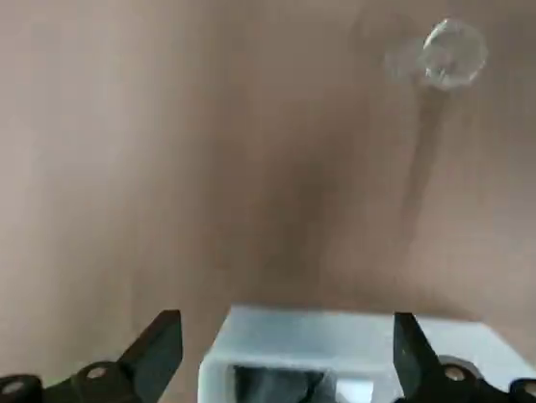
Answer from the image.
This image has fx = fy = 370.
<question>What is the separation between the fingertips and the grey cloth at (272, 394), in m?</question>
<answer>The fingertips are 0.291 metres from the grey cloth at (272, 394).</answer>
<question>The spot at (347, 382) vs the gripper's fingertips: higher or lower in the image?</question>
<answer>In the image, the spot at (347, 382) appears lower than the gripper's fingertips.</answer>
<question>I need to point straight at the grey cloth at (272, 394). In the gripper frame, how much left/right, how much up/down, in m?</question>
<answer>In the gripper's frame, pointing the fingers straight at the grey cloth at (272, 394) calls for a shift of 0.035 metres left and 0.190 metres down.</answer>
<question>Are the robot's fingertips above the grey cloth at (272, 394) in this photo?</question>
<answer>Yes.</answer>
